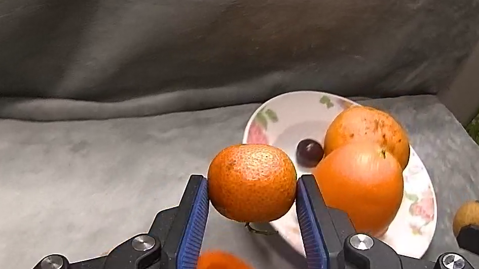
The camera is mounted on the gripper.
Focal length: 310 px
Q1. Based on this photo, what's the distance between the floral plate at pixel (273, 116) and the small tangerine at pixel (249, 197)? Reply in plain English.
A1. Straight-line distance, the floral plate to the small tangerine: 15.6 cm.

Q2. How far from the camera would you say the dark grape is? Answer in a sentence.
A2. The estimated depth of the dark grape from the camera is 25.3 cm.

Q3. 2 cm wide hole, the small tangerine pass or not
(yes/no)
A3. no

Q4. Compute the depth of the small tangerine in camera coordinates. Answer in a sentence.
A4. The distance between the camera and the small tangerine comes out to 10.7 cm.

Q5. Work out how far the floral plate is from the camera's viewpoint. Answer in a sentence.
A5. From the viewpoint of this photo, the floral plate is 26.0 cm away.

